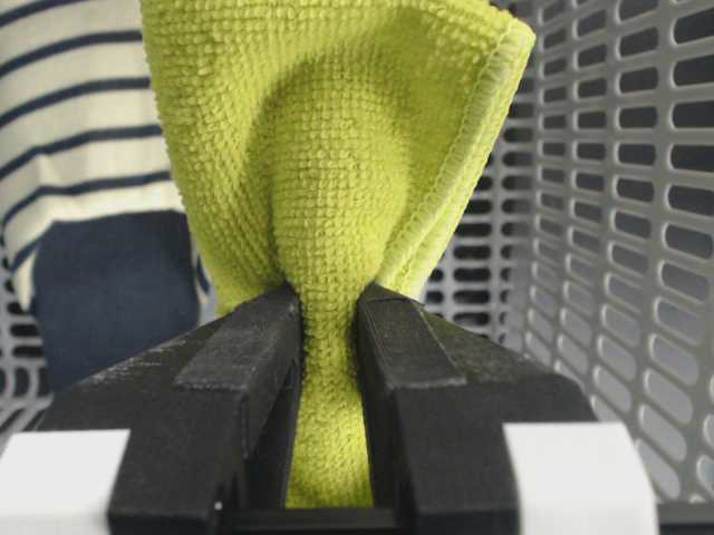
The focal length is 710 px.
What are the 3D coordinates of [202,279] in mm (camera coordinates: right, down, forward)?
(-72, 8, 361)

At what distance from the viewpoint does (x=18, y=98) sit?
0.32m

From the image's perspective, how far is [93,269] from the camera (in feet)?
1.14

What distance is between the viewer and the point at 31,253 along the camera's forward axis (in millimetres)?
339

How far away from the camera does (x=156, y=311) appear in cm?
35.5

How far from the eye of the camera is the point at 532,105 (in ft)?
1.21

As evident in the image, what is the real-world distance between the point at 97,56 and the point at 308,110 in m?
0.21

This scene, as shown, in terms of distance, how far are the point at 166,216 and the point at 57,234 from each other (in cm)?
5.1

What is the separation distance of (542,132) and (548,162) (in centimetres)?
1.7

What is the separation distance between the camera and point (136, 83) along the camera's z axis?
1.052 feet

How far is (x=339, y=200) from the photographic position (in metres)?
0.14

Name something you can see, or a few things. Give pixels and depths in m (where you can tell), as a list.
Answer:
- yellow cloth (336, 167): 0.145 m
- shopping basket (625, 223)
- striped fabric (78, 112): 0.319 m

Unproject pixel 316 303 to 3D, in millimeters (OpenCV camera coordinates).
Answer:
(-6, 8, 145)

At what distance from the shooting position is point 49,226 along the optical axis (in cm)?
33.3

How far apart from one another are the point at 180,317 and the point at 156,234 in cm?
4.3
